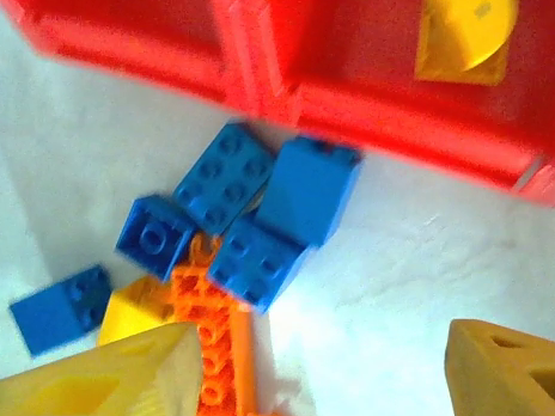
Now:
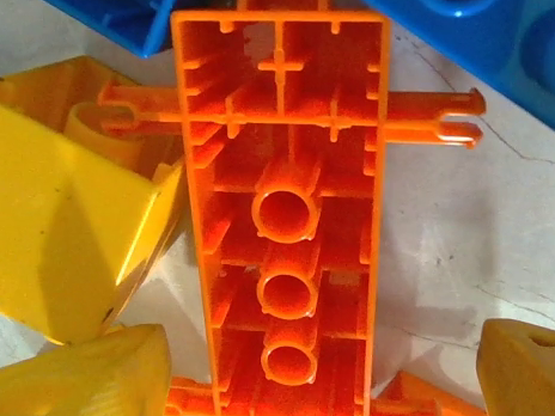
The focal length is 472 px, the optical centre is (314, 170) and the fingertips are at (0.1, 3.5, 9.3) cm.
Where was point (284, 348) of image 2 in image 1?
[208, 387]
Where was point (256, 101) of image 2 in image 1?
[195, 296]
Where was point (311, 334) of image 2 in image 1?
[217, 381]
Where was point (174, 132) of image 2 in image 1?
[171, 305]
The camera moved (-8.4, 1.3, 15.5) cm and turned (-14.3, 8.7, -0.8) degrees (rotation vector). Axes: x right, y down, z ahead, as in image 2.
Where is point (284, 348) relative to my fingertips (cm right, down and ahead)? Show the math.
In image 1: (208, 387)
Lens distortion: small
Without the rotation = (208, 387) rotated by (14.3, -8.7, 0.8) degrees = (139, 261)
Parallax in x = 139 - 284 = -145 px
Pixels from centre = 139 - 314 = -175 px
Depth = (focal length * move right - pixels from centre * move ahead) / parallax = (472 * (-8.4) - (-175) * 15.5) / (-145) = (-3964.8 - (-2712.5)) / (-145) = -1252.3 / (-145) = 8.6 cm
Right of the camera = (x - centre x) * depth / focal length = (284 - 314) * 8.6 / 472 = -0.5 cm
Down from the camera = (y - centre y) * depth / focal length = (348 - 170) * 8.6 / 472 = 3.2 cm
From the fingertips = (right, down, depth) - fingertips = (-0.5, 3.2, 8.6) - (0.1, 3.5, 9.3) = (-0.6, -0.3, -0.7) cm
Between the fingers? yes
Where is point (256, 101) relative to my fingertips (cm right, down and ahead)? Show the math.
In image 1: (195, 296)
Lens distortion: small
Without the rotation = (195, 296) rotated by (14.3, -8.7, 0.8) degrees = (119, 176)
Parallax in x = 119 - 256 = -137 px
Pixels from centre = 119 - 314 = -195 px
Depth = (focal length * move right - pixels from centre * move ahead) / parallax = (472 * (-8.4) - (-195) * 15.5) / (-137) = (-3964.8 - (-3022.5)) / (-137) = -942.3 / (-137) = 6.9 cm
Right of the camera = (x - centre x) * depth / focal length = (256 - 314) * 6.9 / 472 = -0.8 cm
Down from the camera = (y - centre y) * depth / focal length = (101 - 170) * 6.9 / 472 = -1.0 cm
From the fingertips = (right, down, depth) - fingertips = (-0.8, -1.0, 6.9) - (0.1, 3.5, 9.3) = (-0.9, -4.5, -2.4) cm
Between the fingers? no
